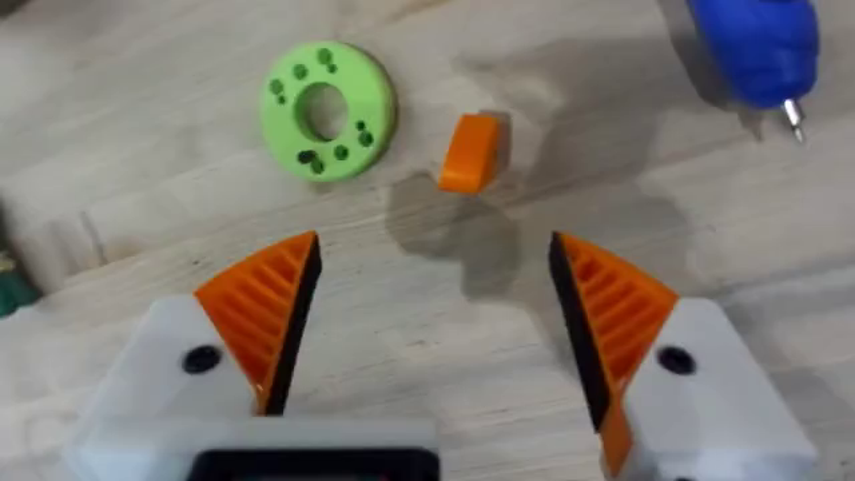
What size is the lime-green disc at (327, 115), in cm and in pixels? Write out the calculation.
Actual size ≈ 8.7 cm
Edge pixels: (327, 42), (327, 181)
Size in the image = 181 − 42 = 139 px
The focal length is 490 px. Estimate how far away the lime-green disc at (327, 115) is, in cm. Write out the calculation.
Distance = focal length × actual size ÷ size in the image = 490 × 8.7 ÷ 139 = 30.7 cm
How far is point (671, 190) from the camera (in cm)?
29.9
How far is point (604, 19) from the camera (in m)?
0.292
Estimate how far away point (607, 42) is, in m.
0.293
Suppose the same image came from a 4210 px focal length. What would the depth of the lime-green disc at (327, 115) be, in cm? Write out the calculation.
Distance = focal length × actual size ÷ size in the image = 4210 × 8.7 ÷ 139 = 263.5 cm
